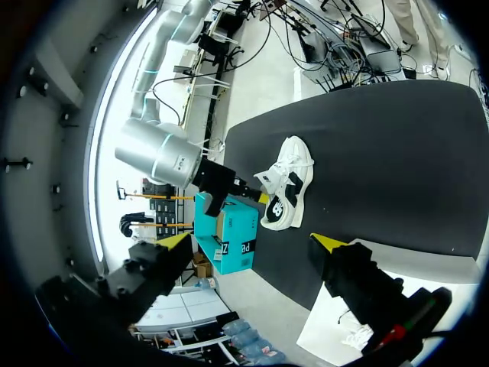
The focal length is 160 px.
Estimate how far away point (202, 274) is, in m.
2.954
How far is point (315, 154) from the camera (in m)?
0.446
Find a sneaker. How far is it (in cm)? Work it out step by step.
Position in the image: (287, 179)
Endpoints: (270, 228), (293, 136)
Apparent span = sqrt((293 - 270)**2 + (228 - 136)**2) = 95 px
Physical span ~ 27.9 cm
Distance from the camera = focal length * physical span / apparent span = 160 * 27.9 / 95 = 47.0 cm
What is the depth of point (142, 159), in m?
0.253
